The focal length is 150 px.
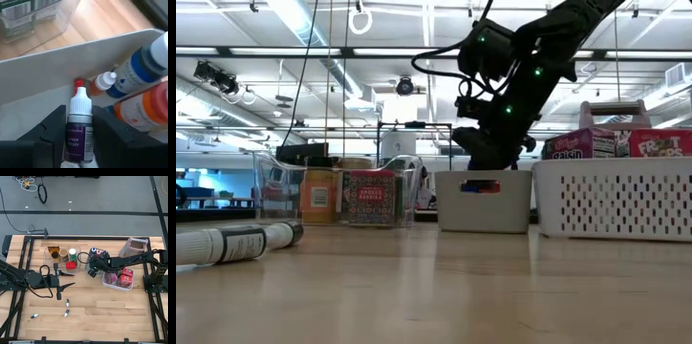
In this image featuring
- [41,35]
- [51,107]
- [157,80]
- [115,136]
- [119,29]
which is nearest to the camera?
[115,136]

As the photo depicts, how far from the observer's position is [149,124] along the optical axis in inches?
5.54

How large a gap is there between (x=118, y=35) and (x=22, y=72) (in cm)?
8.4

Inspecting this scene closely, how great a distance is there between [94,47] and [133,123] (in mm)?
85

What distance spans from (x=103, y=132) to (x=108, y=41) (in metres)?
0.079

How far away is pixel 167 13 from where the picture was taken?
27.1 cm

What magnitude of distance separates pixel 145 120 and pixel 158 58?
54 millimetres

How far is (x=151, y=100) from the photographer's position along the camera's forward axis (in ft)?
0.424

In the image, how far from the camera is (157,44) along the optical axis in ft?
0.408

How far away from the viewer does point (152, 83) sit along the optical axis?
0.147 metres

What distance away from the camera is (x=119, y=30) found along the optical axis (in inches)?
9.71

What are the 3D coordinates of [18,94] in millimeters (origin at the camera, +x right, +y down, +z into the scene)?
(-65, 10, 144)

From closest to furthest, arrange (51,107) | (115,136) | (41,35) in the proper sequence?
(115,136), (51,107), (41,35)

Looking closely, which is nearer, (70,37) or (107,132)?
(107,132)

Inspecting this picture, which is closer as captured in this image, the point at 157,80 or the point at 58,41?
the point at 157,80

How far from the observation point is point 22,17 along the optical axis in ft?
0.489

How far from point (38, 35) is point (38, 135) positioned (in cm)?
16.4

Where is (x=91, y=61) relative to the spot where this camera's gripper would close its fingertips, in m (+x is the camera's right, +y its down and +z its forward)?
(0.008, -0.042, 0.040)

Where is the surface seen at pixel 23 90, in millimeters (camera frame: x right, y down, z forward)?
(-59, 7, 143)

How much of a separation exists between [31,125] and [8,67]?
0.263 ft

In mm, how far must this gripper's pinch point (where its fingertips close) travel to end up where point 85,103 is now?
12

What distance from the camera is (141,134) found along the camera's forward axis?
0.067 m

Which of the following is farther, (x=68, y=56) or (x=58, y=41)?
(x=58, y=41)

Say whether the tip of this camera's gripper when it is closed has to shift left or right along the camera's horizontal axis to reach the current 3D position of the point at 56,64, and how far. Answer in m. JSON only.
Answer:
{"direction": "left", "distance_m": 0.021}

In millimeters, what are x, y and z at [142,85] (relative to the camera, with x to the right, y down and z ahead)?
(54, 1, 148)

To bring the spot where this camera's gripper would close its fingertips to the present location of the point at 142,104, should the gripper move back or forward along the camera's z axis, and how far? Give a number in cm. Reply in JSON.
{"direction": "forward", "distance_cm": 2.8}

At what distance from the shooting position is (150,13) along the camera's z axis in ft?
0.886
